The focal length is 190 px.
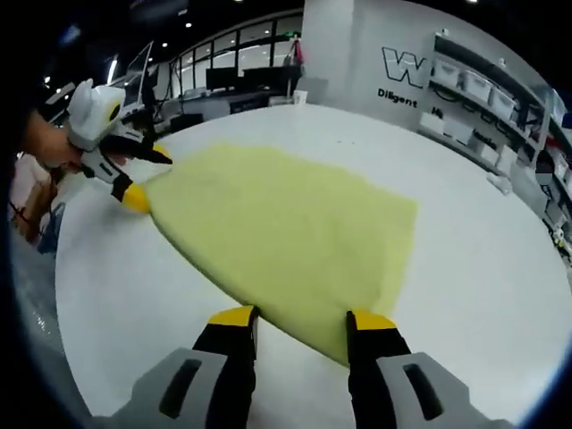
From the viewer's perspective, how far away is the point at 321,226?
17.9 cm

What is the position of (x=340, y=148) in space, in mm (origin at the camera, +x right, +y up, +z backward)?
(89, 152, -358)

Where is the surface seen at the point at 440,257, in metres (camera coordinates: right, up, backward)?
(0.157, -0.038, -0.161)

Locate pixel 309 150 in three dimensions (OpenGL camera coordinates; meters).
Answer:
(0.024, 0.137, -0.337)

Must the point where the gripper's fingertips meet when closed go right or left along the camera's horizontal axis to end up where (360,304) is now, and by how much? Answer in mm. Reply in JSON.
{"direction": "right", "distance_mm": 35}

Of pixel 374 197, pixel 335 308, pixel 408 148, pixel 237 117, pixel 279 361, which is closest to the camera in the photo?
pixel 279 361

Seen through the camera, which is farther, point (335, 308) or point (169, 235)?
point (169, 235)

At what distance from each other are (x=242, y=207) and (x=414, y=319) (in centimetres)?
19.3

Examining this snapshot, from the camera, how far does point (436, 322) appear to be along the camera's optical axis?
11.0 centimetres

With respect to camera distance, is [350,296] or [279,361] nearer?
[279,361]

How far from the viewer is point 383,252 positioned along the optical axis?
0.16 metres

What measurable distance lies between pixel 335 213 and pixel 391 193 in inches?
4.33

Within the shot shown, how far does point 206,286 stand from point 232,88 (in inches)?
120.65

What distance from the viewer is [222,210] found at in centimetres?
18.9

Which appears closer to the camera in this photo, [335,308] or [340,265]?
[335,308]

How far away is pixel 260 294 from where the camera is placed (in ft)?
0.41

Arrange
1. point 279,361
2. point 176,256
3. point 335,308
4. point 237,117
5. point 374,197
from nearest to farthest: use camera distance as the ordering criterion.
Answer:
1. point 279,361
2. point 335,308
3. point 176,256
4. point 374,197
5. point 237,117

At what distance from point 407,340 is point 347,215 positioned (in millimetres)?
134

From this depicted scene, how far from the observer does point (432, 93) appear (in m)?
1.42

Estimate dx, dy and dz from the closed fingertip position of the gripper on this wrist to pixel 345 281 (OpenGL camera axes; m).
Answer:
(0.026, 0.011, -0.009)

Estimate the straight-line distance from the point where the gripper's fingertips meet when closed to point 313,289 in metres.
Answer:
0.009

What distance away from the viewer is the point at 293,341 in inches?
4.16

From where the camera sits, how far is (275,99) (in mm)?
1903

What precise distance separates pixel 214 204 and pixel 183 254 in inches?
2.73

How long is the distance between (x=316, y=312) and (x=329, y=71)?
2585 mm

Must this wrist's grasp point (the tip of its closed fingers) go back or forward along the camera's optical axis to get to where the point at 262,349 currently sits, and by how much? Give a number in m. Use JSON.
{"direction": "back", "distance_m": 0.027}

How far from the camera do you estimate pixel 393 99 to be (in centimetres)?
177.1
